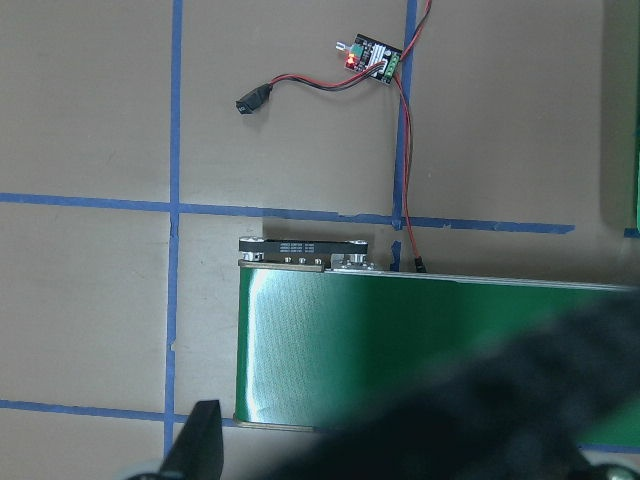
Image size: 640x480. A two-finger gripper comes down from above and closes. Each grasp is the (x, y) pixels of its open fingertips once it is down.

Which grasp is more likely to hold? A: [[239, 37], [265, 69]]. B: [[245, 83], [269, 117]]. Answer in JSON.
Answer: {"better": "B", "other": "misses"}

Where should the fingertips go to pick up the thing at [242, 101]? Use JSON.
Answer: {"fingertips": [[247, 85], [267, 115]]}

